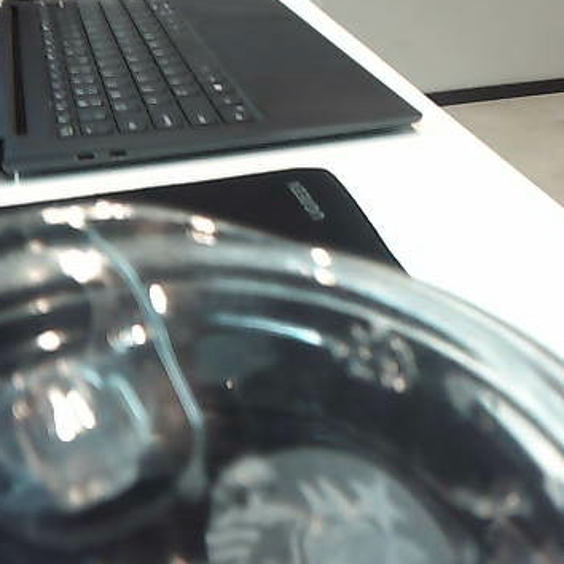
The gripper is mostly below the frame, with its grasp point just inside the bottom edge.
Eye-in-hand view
What's the distance from the claw tips to the black laptop at pixel column 42, row 86?
A: 0.370m
B: 0.521m
Answer: A
